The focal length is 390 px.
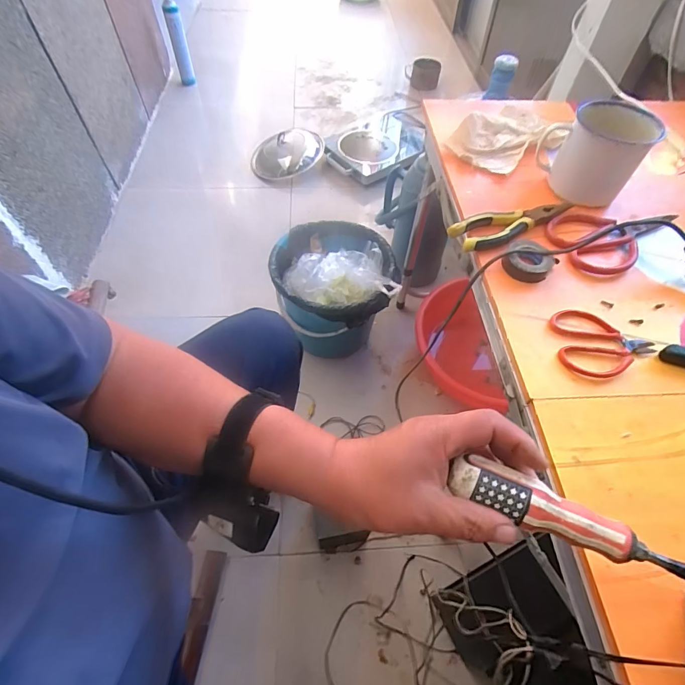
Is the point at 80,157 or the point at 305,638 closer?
the point at 305,638

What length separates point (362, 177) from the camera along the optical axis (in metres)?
1.452

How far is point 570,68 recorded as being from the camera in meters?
0.909

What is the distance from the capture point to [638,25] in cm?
77.8

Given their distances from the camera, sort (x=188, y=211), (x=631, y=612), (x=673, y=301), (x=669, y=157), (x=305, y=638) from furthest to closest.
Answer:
(x=188, y=211) > (x=305, y=638) > (x=669, y=157) > (x=673, y=301) > (x=631, y=612)

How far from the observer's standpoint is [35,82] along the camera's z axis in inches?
38.24

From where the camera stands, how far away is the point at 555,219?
0.519 m

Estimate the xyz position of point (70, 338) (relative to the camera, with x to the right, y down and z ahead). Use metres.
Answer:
(-0.177, -0.003, 0.254)

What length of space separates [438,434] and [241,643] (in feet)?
2.223

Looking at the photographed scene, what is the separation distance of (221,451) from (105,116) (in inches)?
59.34

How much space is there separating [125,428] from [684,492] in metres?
0.460

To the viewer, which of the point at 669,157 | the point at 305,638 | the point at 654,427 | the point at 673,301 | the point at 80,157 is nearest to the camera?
the point at 654,427

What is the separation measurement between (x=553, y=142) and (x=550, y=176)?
0.342 ft

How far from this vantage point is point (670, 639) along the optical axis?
0.277 m

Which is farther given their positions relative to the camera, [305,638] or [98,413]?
[305,638]

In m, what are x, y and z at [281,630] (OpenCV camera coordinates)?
(-0.109, 0.520, 0.705)

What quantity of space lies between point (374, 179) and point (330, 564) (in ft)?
4.059

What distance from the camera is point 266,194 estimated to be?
1.492 m

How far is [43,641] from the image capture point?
0.201 meters

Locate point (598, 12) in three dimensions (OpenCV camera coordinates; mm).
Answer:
(513, -661, 782)

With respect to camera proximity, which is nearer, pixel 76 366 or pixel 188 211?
pixel 76 366

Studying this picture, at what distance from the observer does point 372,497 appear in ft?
0.823

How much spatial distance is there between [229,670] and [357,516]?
63.1cm
